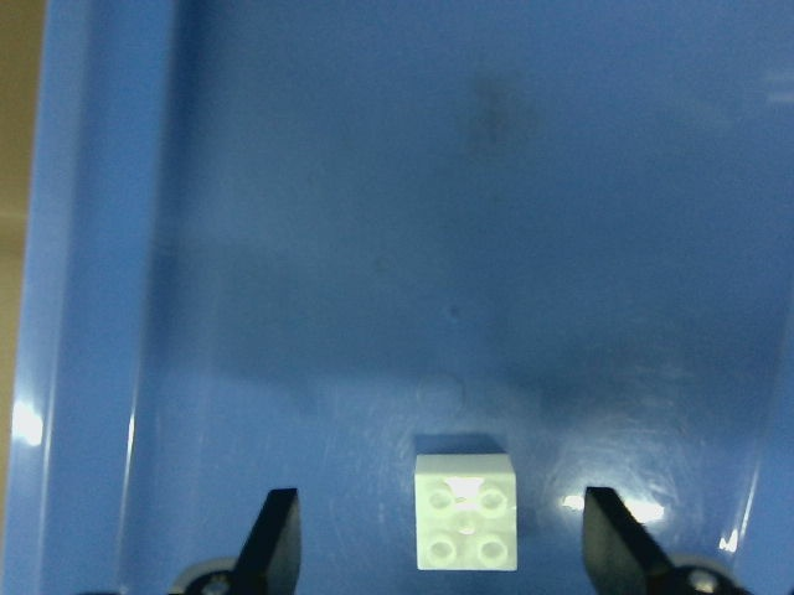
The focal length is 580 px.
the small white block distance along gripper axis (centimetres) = 2.6
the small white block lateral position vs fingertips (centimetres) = right: 0.9
